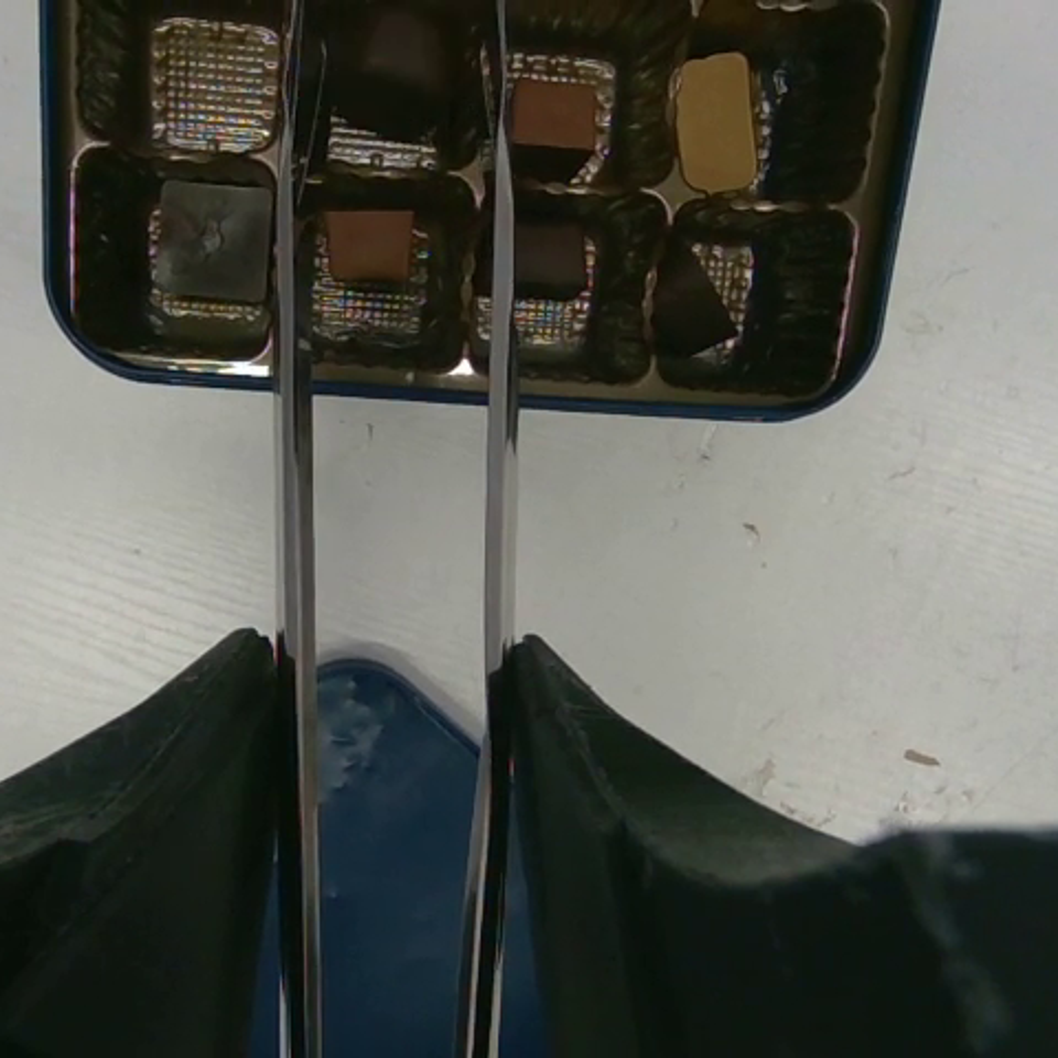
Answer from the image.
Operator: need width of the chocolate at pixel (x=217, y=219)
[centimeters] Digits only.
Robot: 2.5
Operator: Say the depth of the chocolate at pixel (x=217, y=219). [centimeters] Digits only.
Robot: 22.2
